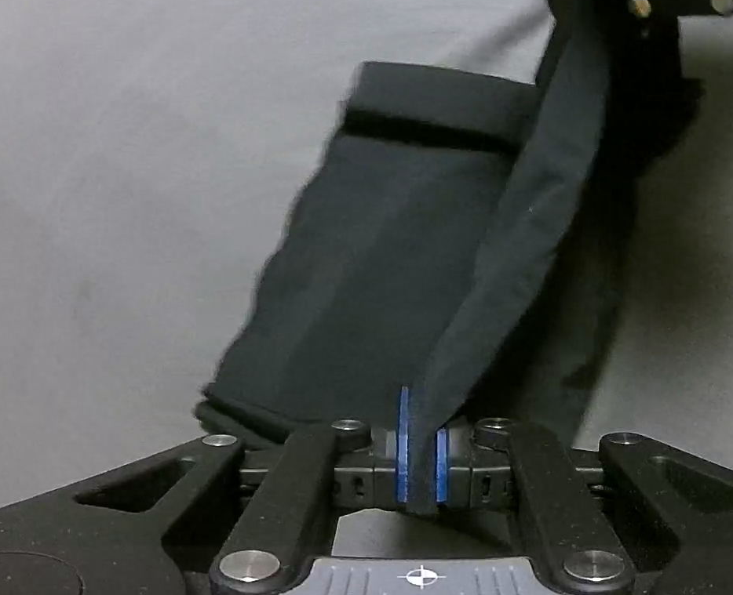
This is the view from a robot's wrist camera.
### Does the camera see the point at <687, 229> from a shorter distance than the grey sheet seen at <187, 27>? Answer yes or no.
Yes.

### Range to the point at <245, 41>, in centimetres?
It's roughly 37.0 cm from the lens.

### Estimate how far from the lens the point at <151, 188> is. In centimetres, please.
The depth is 33.8 cm.

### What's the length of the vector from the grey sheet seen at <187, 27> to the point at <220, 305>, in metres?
Around 0.231 m, point to point.

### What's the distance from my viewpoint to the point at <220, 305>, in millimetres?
About 299 mm from the camera.

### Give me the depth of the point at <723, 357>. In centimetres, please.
The camera is 23.1 cm from the point at <723, 357>.

